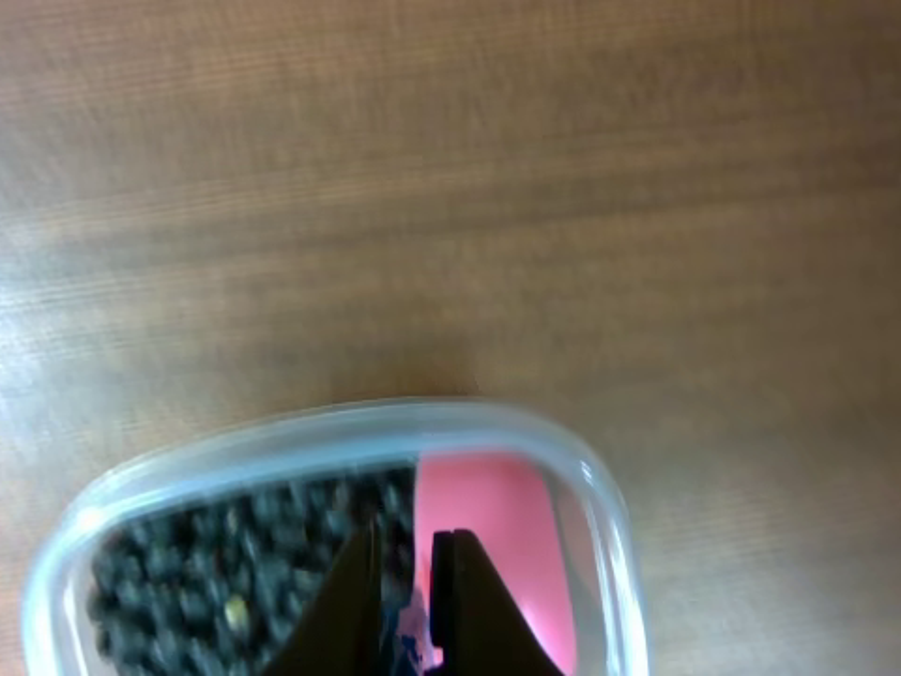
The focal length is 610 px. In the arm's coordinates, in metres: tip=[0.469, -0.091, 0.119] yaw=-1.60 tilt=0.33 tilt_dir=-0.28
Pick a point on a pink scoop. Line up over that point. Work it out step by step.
Pink scoop: at (483, 489)
Going straight down, the gripper lands at: (397, 450)
Error right in the image ≈ 0.023 m
Error up in the image ≈ -0.013 m
Image right, in the arm's axes = (cos(yaw), sin(yaw)) = (cos(-1.60), sin(-1.60)) = (-0.029, -1.000)
Image up, in the arm's axes = (-sin(yaw), cos(yaw)) = (1.000, -0.029)
Move = error right × image right + error up × image up = 0.023 × (-0.029, -1.000) + (-0.013) × (1.000, -0.029) = (-0.014, -0.023) m
Goal = tip + move = (0.469, -0.091) + (-0.014, -0.023) = (0.455, -0.114) m
Distance to move = √((-0.014)² + (-0.023)²) = 0.027 m
Lined up to begin with (within 0.02 m)? 0.027 ≥ 0.02, so no
